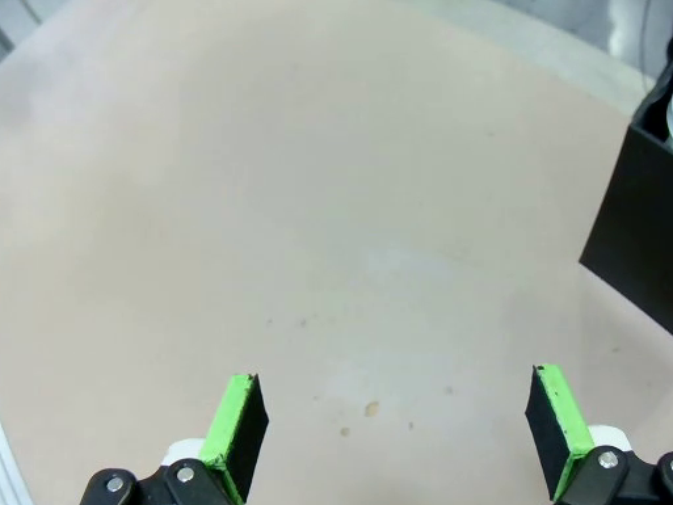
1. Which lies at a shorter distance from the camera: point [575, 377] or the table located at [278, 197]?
point [575, 377]
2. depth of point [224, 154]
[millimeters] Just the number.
433
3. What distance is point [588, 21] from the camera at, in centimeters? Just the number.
149.7
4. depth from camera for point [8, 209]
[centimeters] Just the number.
50.8
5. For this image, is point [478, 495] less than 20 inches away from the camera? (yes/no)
yes
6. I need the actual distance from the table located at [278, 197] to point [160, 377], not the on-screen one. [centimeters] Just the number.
17.3
